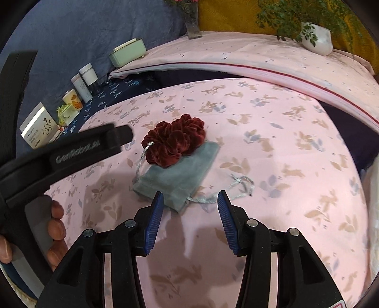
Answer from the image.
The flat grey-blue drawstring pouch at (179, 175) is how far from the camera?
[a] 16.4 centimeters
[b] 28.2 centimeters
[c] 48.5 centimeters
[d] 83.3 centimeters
a
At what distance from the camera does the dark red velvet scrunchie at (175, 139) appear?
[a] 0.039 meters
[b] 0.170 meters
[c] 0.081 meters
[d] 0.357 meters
b
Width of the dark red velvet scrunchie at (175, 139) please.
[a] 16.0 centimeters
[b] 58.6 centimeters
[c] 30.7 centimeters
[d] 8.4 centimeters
d
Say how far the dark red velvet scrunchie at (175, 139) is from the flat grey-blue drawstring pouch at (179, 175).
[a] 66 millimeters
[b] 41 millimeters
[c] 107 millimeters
b
